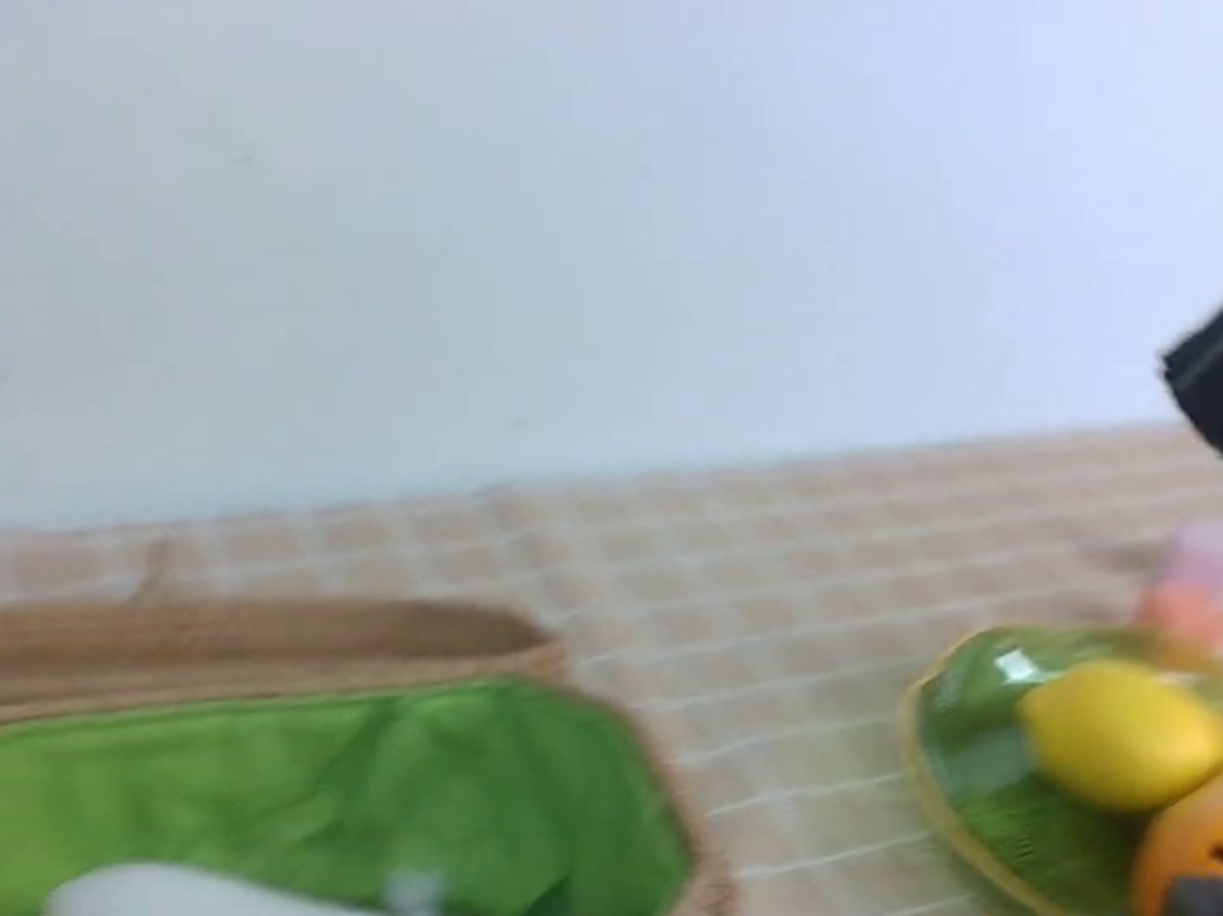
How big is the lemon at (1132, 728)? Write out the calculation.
Real size ≈ 7.2 cm
Edge pixels: (1049, 777), (1191, 694)
Apparent size = √((1191 − 1049)² + (777 − 694)²) = 164 px
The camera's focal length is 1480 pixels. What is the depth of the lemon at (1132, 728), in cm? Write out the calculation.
Depth = focal length × real size / apparent size = 1480 × 7.2 / 164 = 65.0 cm
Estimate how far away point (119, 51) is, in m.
0.65
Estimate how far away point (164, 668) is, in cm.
64.3
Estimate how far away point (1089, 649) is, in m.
0.76
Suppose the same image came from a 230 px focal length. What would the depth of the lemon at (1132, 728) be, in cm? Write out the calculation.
Depth = focal length × real size / apparent size = 230 × 7.2 / 164 = 10.1 cm
